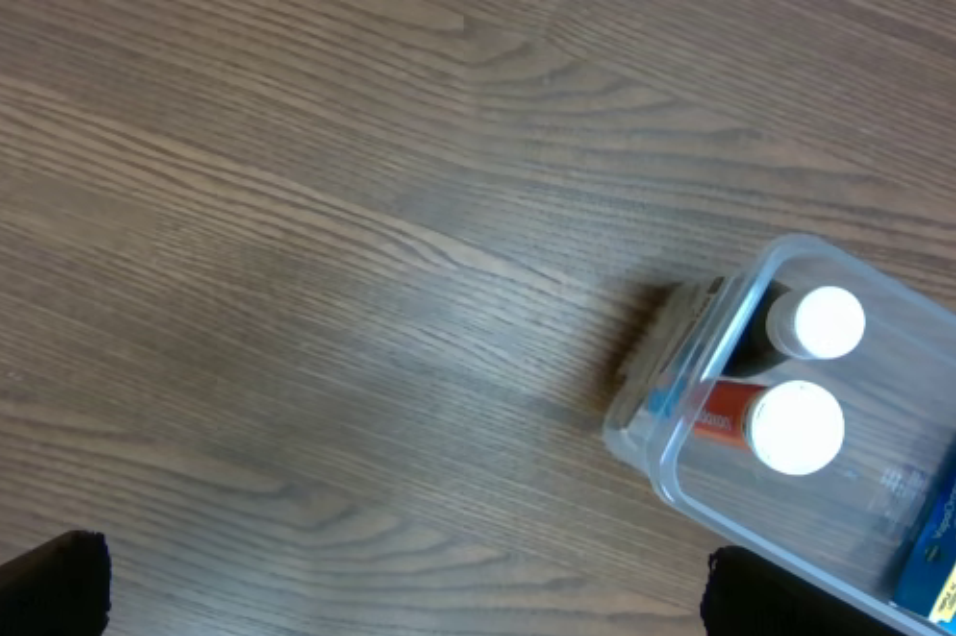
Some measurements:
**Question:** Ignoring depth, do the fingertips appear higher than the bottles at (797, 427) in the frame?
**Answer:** no

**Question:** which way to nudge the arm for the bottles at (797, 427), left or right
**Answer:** right

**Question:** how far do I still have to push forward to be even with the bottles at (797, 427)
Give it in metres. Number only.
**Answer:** 0.118

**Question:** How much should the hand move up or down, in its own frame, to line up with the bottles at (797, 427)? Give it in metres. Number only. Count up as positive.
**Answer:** -0.052

